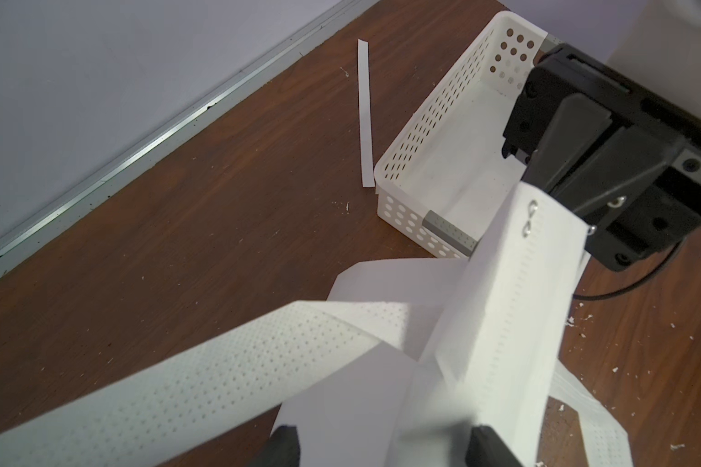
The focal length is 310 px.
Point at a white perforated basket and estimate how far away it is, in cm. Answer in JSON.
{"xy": [445, 178], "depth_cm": 39.6}
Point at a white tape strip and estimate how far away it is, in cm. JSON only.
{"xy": [366, 157], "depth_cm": 39.1}
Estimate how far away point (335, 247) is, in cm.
34.7
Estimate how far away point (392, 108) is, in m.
0.422
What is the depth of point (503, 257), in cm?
9.1
